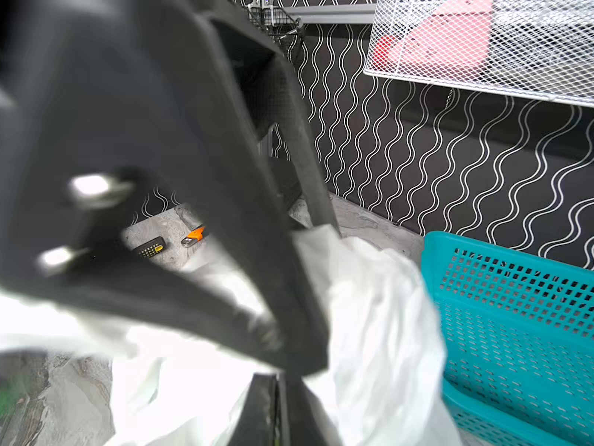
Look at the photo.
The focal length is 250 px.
Checking: how far is the surface at (495, 19) from my camera right now? Measure in inches. Round it. Leave out the unit.
13
Find the distance between the surface at (352, 51) and the camera. Measure in inches. Round it. Leave out the unit.
23
Of the two, the surface at (466, 229) and the surface at (494, 431), which one is farther back?
surface at (466, 229)
What's the distance to the surface at (493, 235) from the camera position? Measure in inches. Round it. Leave out the unit.
22
Is it more than 10 inches from the camera to the surface at (400, 201)? Answer yes or no.
yes
How far does the camera sit from the surface at (427, 259)? Measure in inches. Round it. Leave out the unit.
16
